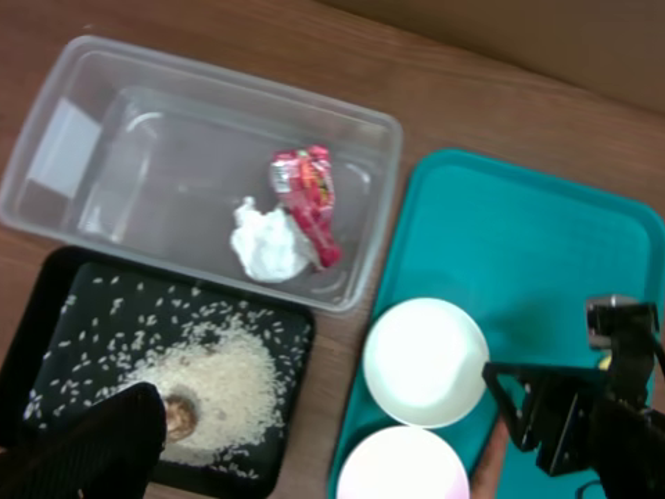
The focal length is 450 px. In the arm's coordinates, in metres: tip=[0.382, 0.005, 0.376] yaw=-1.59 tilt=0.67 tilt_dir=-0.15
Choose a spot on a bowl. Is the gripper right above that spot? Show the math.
Bowl: at (426, 354)
Spot straight below the gripper: (339, 357)
Error right in the image: about 0.086 m
Error up in the image: about 0.004 m
Image right, in the arm's axes = (cos(yaw), sin(yaw)) = (cos(-1.59), sin(-1.59)) = (-0.019, -1.000)
Image up, in the arm's axes = (-sin(yaw), cos(yaw)) = (1.000, -0.019)
Move = error right * image right + error up * image up = 0.086 * (-0.019, -1.000) + 0.004 * (1.000, -0.019) = (0.002, -0.086) m
Target = tip + move = (0.382, 0.005) + (0.002, -0.086) = (0.384, -0.081) m
Length of the move = sqrt(0.002^2 + (-0.086)^2) = 0.086 m
Lined up (within 0.02 m)? 0.086 >= 0.02, so no
